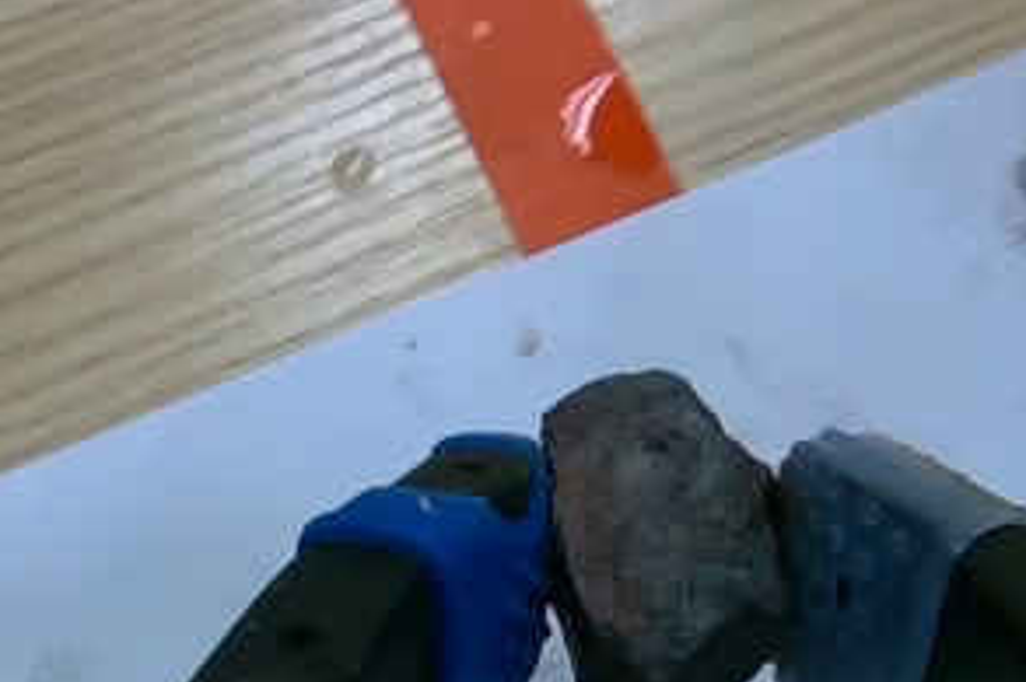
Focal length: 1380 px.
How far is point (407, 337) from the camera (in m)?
0.149
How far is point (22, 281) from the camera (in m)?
0.146
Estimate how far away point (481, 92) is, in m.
0.156
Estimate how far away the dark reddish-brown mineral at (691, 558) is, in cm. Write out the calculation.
Physical size ~ 2.1 cm
Edge pixels: (555, 573), (778, 549)
Size in pixels = sqrt((778 - 555)**2 + (573 - 549)**2) = 224 px
Distance = focal length * physical size / size in pixels = 1380 * 2.1 / 224 = 12.9 cm
